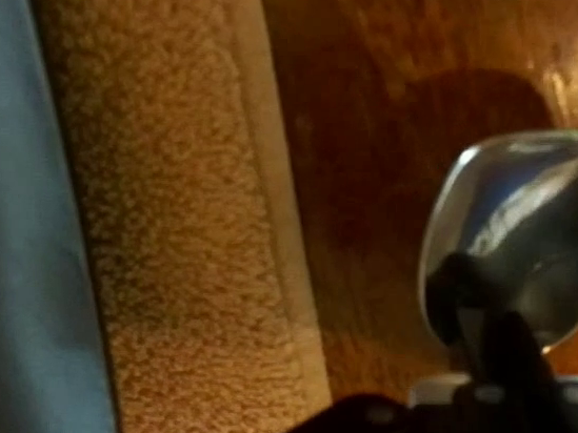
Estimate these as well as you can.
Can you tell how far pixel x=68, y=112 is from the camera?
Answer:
About 0.151 m
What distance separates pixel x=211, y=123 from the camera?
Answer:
About 0.153 m
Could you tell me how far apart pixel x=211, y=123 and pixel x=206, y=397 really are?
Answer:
About 0.064 m
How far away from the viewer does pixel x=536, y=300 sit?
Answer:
About 0.148 m
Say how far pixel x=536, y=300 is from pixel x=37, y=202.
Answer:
About 0.094 m
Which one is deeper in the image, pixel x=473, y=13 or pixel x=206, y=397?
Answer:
Pixel x=206, y=397
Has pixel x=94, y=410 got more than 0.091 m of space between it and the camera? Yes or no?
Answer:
Yes
